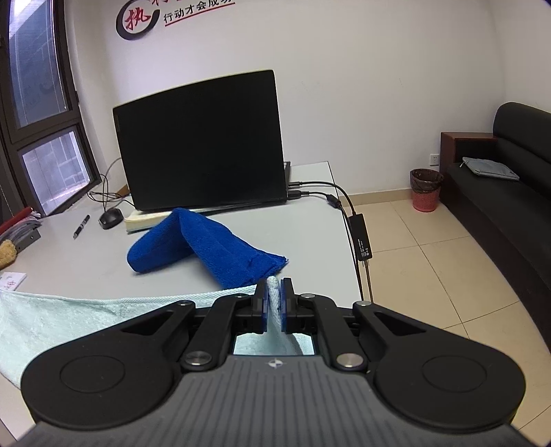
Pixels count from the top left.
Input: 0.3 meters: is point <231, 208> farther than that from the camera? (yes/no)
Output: yes
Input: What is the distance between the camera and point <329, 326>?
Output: 0.07 meters
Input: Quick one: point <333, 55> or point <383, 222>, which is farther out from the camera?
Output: point <383, 222>
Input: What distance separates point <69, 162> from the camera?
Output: 1.38 meters
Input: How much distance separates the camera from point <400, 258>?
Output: 1.32 meters
